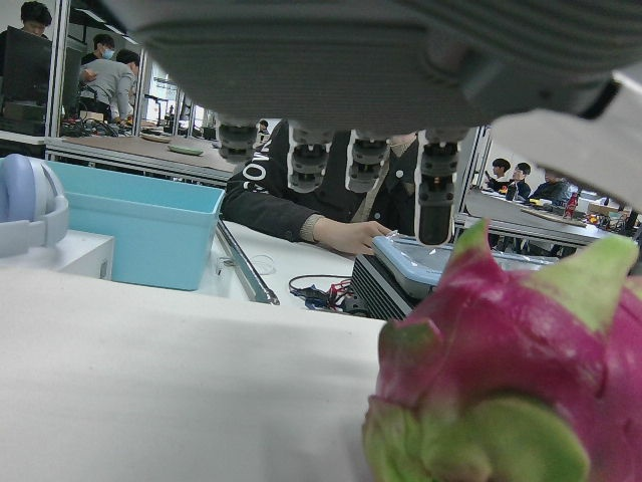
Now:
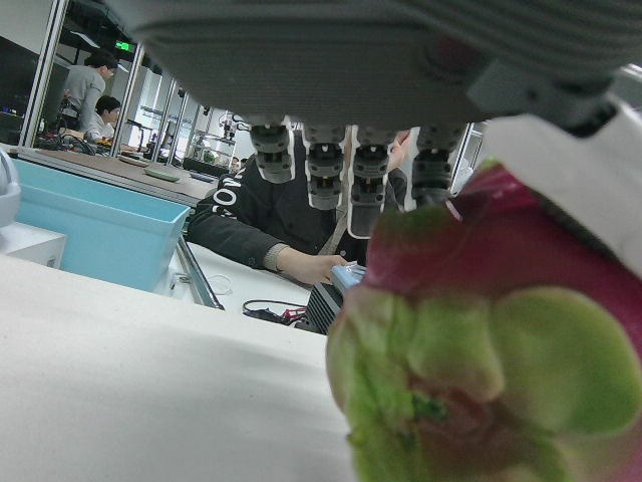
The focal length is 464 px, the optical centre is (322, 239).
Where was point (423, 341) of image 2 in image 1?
moved
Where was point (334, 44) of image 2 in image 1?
on the gripper
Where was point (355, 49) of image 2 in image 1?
on the gripper
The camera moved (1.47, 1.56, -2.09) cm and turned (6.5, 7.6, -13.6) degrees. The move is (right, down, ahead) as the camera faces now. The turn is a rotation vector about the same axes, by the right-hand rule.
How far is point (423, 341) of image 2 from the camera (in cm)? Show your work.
Match in image 1: it moved, so can't triangulate
Depth by eye: about 8.3 cm
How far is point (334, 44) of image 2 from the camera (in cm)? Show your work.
Match in image 1: it moves with the camera, so can't triangulate
Depth by eye: about 7.3 cm
